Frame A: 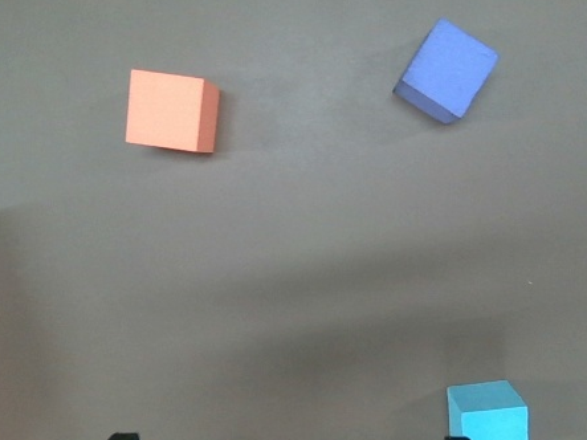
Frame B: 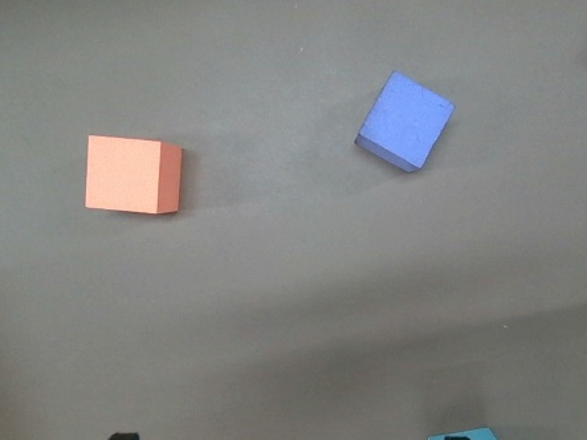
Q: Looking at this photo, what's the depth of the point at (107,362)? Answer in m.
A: About 0.502 m
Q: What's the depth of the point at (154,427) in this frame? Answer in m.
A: About 0.502 m
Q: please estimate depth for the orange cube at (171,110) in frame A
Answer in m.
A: About 0.434 m
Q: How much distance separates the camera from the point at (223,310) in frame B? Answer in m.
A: About 0.494 m
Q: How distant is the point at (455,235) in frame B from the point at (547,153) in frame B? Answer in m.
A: About 0.115 m
